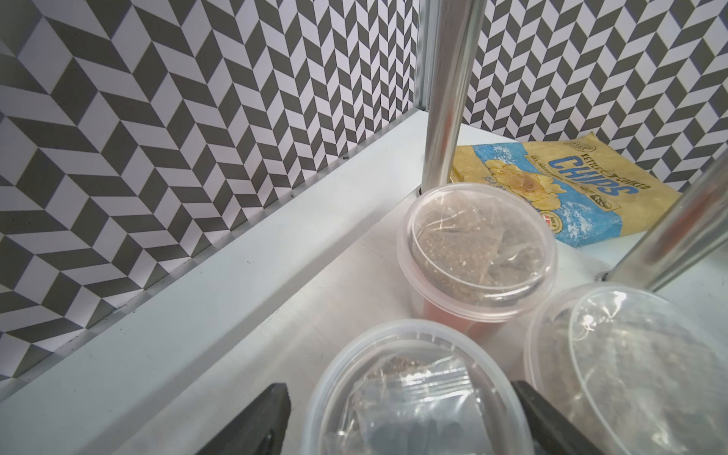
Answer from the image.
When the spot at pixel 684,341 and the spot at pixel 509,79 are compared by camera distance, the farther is the spot at pixel 509,79.
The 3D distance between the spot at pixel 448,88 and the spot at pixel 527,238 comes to 12 cm.
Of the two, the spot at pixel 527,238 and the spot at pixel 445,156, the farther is the spot at pixel 445,156.
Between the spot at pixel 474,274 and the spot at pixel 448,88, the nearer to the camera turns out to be the spot at pixel 474,274.
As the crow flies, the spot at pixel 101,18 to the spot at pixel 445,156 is 26 cm.
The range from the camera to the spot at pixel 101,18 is 17 cm.
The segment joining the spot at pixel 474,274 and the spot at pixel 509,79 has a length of 49 cm.
